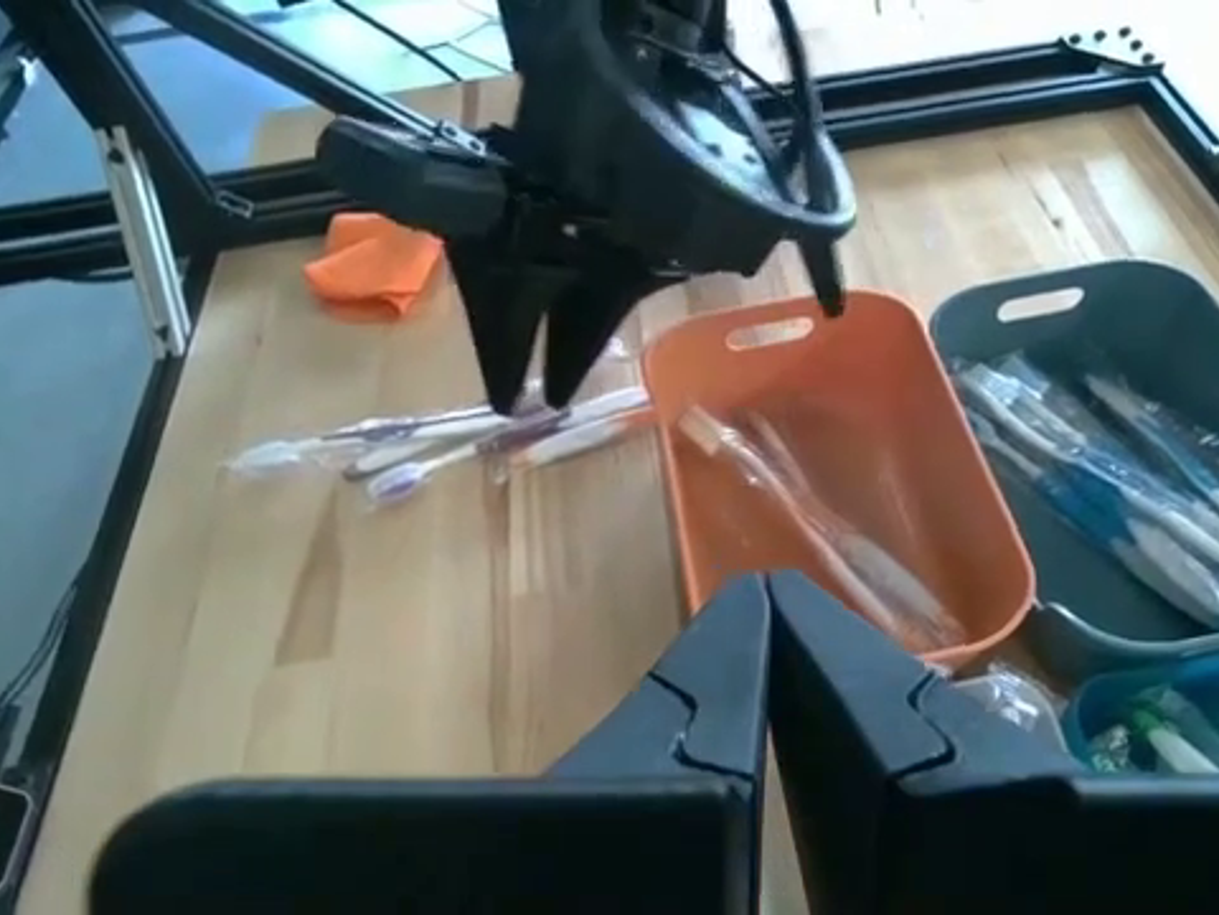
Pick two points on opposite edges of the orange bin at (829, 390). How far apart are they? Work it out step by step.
True size ≈ 16.2 cm
Edge pixels: (674, 519), (984, 460)
Size in the image = √((984 - 674)² + (519 - 460)²) = 316 px
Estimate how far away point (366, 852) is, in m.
0.035
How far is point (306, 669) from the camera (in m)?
0.426
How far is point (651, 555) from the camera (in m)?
0.447
